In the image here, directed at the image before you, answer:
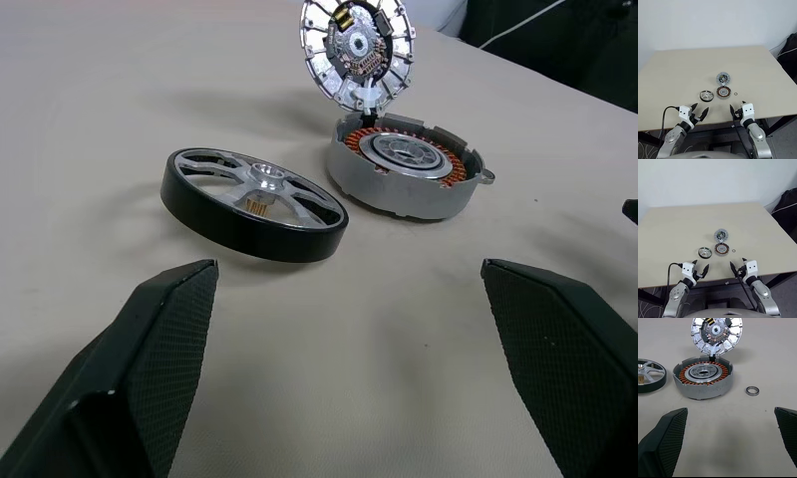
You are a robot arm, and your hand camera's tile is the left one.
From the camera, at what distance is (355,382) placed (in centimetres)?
13.9

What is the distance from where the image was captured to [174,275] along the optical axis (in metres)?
0.084

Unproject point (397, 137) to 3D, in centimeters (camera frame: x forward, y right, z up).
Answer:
(25.1, 5.1, 6.9)

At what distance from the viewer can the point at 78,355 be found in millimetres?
63

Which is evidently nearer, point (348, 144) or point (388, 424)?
point (388, 424)

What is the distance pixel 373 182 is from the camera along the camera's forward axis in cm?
22.0

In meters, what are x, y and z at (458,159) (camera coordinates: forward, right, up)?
(0.249, 0.089, 0.054)

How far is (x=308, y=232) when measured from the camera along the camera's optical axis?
15.5 centimetres

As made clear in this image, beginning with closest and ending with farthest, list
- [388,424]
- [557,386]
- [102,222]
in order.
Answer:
[557,386], [388,424], [102,222]

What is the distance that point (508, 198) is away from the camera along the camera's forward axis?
0.927 feet

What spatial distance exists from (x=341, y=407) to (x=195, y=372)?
0.209ft

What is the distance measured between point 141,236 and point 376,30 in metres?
0.203

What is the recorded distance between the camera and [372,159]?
0.221 meters

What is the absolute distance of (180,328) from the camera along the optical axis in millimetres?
76

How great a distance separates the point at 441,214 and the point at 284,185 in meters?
0.099

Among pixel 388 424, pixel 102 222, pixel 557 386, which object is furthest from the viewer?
pixel 102 222

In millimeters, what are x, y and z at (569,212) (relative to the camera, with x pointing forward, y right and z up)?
(280, 181, 23)

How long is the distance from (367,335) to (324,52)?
18.2cm

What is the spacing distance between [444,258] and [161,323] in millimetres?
172

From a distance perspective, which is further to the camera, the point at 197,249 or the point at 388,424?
the point at 197,249

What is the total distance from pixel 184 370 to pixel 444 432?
0.095 metres

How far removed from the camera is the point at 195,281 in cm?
8.8
